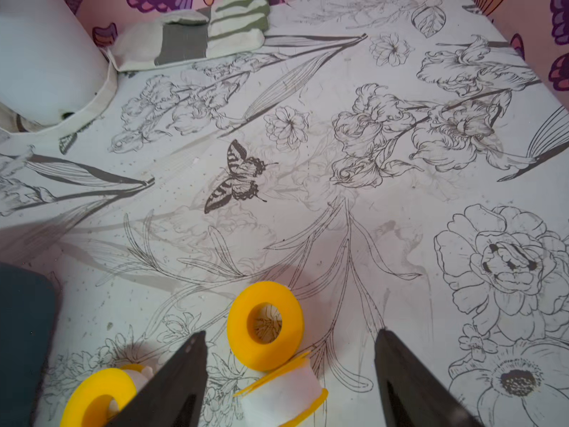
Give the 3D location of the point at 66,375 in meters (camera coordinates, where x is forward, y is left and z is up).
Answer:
(0.214, 0.187, -0.130)

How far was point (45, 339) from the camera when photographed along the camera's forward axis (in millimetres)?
219

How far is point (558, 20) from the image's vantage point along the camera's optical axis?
0.920 ft

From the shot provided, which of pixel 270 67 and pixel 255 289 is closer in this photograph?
pixel 255 289

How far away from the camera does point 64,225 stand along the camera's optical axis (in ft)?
0.90

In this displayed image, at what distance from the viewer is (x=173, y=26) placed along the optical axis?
15.21 inches

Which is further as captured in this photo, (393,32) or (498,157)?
(393,32)

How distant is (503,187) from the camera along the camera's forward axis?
0.732ft

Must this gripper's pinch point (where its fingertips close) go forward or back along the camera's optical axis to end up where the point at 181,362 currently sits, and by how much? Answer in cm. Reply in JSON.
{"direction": "back", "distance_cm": 1.7}

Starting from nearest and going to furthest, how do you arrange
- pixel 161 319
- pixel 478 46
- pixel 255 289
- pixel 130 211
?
pixel 255 289, pixel 161 319, pixel 130 211, pixel 478 46

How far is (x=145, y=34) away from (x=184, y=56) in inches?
3.78

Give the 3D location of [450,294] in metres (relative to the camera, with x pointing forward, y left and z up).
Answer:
(0.196, -0.137, -0.062)

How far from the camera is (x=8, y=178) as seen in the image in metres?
0.32

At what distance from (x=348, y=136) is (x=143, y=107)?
28.1 cm

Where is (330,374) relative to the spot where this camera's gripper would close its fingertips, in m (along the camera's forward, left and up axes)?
(0.091, -0.032, -0.067)

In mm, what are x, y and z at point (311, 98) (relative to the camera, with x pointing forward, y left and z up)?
(299, -34, 136)

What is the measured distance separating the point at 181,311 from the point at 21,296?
0.12 metres

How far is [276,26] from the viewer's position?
0.36 m

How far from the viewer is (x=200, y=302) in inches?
8.70

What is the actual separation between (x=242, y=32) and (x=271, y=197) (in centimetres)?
25.9

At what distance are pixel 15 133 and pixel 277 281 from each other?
1.287ft

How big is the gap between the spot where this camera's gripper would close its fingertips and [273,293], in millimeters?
97

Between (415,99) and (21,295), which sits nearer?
(21,295)

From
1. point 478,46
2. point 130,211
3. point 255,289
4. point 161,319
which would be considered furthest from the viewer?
point 478,46

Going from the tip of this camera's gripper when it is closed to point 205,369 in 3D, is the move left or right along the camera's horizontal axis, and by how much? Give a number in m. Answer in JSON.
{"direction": "left", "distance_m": 0.035}

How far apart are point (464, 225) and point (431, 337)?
0.324 ft

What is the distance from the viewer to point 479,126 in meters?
0.25
